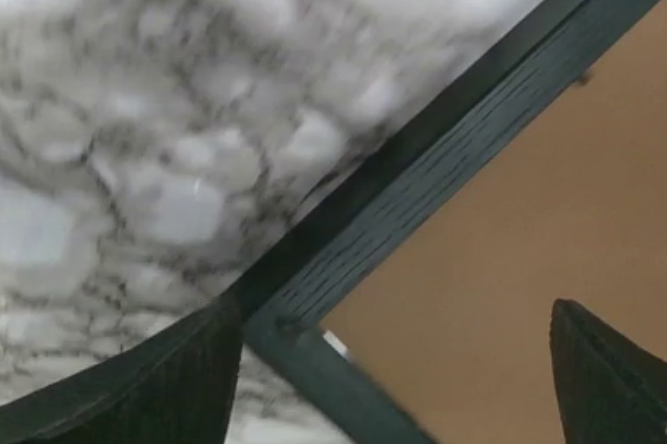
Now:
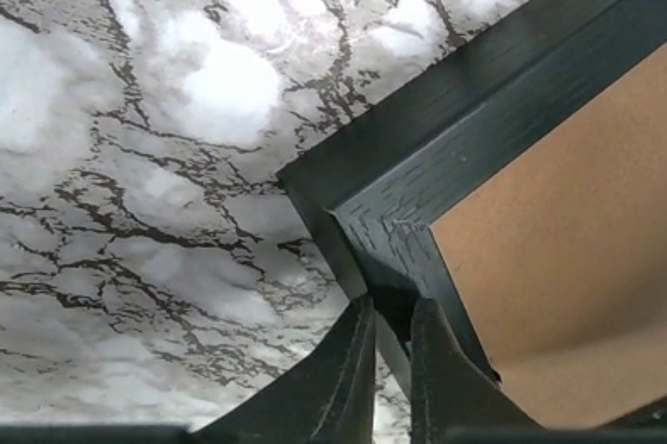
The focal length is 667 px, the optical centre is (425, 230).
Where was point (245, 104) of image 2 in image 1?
[195, 216]
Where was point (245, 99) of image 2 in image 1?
[195, 212]
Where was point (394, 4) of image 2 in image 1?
[297, 125]
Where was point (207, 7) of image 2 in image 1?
[155, 158]
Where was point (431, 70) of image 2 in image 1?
[339, 166]
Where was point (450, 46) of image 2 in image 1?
[353, 145]
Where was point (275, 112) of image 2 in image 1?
[220, 217]
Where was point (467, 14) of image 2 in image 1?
[362, 118]
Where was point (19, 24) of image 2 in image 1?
[36, 194]
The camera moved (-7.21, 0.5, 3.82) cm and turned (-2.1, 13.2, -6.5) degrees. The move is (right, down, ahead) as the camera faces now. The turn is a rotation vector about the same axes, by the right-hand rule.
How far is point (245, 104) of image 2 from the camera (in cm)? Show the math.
Same point in image 1: (195, 216)
Lens distortion: small
Without the rotation = (195, 216) rotated by (2.1, -13.2, 6.5) degrees = (9, 150)
Disparity in x = 9 - 245 = -236 px
Pixels from centre = 9 - 425 = -416 px
Depth = (focal length * move right - pixels from centre * move ahead) / disparity = (667 * (-7.21) - (-416) * 3.82) / (-236) = (-4809.07 - (-1589.12)) / (-236) = -3219.95 / (-236) = 13.6 cm
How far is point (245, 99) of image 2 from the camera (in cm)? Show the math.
Same point in image 1: (195, 212)
Lens distortion: small
Without the rotation = (195, 212) rotated by (2.1, -13.2, 6.5) degrees = (10, 145)
Disparity in x = 10 - 245 = -235 px
Pixels from centre = 10 - 425 = -415 px
Depth = (focal length * move right - pixels from centre * move ahead) / disparity = (667 * (-7.21) - (-415) * 3.82) / (-235) = (-4809.07 - (-1585.3)) / (-235) = -3223.77 / (-235) = 13.7 cm
